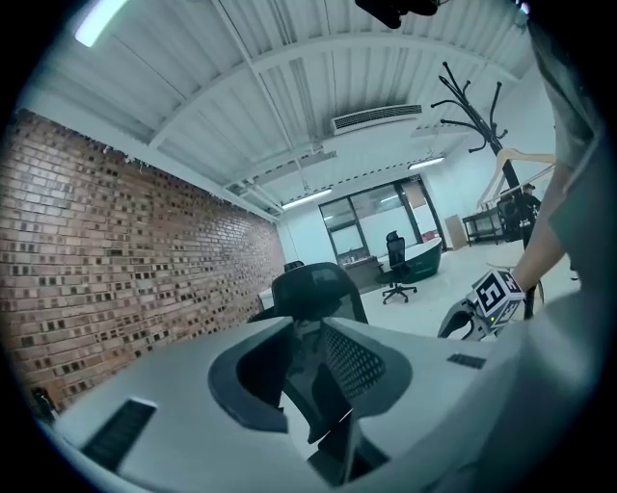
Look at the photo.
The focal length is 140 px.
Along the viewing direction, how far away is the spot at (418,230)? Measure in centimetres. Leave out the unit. 593.0
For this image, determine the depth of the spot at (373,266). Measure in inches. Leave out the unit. 185.2
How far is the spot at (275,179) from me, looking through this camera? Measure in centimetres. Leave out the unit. 386.5
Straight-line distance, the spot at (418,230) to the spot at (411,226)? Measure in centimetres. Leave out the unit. 41.5
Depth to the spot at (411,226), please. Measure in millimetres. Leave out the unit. 6035
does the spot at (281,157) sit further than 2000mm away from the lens Yes
